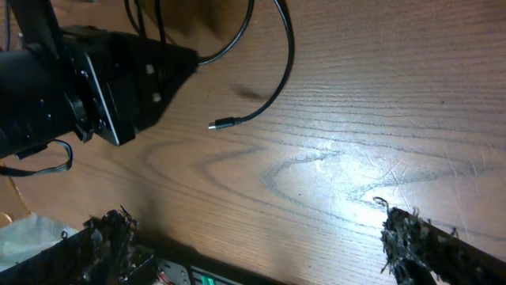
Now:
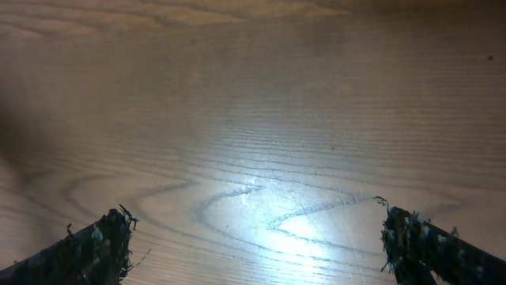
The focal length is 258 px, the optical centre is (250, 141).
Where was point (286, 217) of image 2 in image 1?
[371, 187]
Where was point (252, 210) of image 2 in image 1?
[329, 179]
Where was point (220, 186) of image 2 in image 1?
[291, 151]
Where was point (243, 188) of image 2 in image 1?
[318, 154]
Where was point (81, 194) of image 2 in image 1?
[156, 159]
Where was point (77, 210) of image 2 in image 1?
[155, 173]
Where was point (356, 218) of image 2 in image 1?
[472, 192]
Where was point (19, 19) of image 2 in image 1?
out of view
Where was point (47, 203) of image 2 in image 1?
[130, 167]
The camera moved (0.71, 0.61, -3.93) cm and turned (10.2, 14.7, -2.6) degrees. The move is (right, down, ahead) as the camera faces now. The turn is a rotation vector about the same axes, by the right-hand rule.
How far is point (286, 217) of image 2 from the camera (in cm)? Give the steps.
Same point in image 1: (371, 187)
Lens distortion: small
Without the rotation = (371, 187) rotated by (-10.2, -14.7, 2.6) degrees = (298, 235)
Parallax in y = 235 - 217 = 18 px
Pixels from centre = 235 - 141 = 94 px
Depth = (focal length * move down - pixels from centre * move ahead) / parallax = (258 * 0.61 - 94 * (-3.93)) / 18 = (157.38 - (-369.42)) / 18 = 526.8 / 18 = 29.3 cm
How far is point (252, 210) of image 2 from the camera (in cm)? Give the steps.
Same point in image 1: (329, 179)
Lens distortion: small
Without the rotation = (329, 179) rotated by (-10.2, -14.7, 2.6) degrees = (259, 227)
Parallax in y = 227 - 210 = 17 px
Pixels from centre = 227 - 141 = 86 px
Depth = (focal length * move down - pixels from centre * move ahead) / parallax = (258 * 0.61 - 86 * (-3.93)) / 17 = (157.38 - (-337.98)) / 17 = 495.36 / 17 = 29.1 cm
